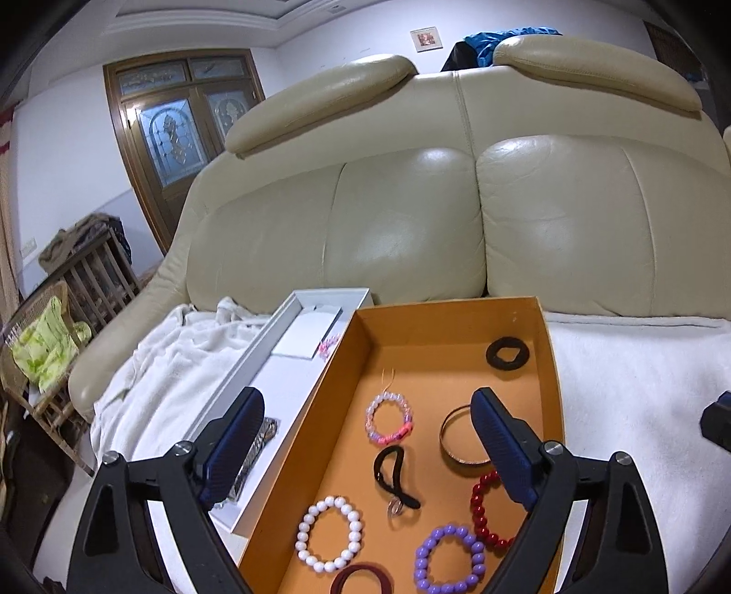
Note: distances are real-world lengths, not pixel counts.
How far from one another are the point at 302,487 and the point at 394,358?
17.6 centimetres

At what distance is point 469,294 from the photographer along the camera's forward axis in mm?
391

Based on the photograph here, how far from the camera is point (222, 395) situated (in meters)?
0.317

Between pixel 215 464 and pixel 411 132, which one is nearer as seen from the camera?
pixel 215 464

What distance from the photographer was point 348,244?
1.398 ft

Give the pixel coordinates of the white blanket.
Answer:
(640, 389)

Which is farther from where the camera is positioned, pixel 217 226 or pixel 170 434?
pixel 217 226

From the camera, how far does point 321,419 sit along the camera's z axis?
240 millimetres

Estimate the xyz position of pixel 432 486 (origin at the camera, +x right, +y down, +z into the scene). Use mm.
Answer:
(55, 140, 192)

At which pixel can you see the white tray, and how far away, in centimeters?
(274, 347), 40.2 centimeters

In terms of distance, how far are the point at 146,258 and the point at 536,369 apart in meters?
2.840

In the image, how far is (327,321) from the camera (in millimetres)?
411

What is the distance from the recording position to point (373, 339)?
0.341 meters

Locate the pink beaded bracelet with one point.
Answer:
[389, 418]

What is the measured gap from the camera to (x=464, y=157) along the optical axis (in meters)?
0.396

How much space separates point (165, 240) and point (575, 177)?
2.955 metres

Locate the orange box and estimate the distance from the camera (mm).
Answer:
[546,366], 205 mm

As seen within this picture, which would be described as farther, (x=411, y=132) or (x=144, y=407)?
(x=411, y=132)

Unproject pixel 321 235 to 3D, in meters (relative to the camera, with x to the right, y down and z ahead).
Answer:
(-0.071, -0.129, 0.447)

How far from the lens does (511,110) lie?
0.356 meters

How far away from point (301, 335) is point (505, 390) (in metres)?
0.286
